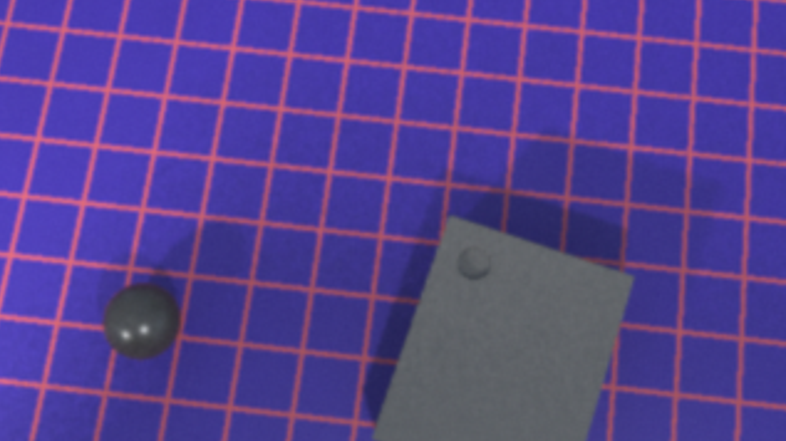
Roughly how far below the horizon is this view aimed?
77 degrees
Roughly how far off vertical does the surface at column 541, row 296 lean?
90 degrees
